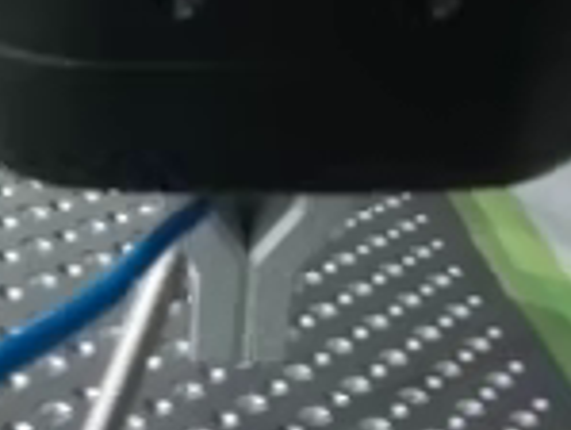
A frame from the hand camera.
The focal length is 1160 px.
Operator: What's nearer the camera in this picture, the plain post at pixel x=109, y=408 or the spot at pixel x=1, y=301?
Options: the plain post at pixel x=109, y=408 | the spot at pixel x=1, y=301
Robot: the plain post at pixel x=109, y=408
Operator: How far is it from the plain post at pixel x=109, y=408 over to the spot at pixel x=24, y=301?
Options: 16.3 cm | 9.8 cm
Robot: 9.8 cm
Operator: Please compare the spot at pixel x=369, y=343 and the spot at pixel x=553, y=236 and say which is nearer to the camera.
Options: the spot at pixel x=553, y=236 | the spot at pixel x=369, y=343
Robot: the spot at pixel x=369, y=343
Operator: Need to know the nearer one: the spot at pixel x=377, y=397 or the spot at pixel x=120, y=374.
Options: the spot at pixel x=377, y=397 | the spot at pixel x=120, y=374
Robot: the spot at pixel x=120, y=374
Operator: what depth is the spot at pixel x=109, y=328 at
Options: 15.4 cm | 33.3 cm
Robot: 33.3 cm
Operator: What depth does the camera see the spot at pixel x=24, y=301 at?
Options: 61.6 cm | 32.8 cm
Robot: 32.8 cm
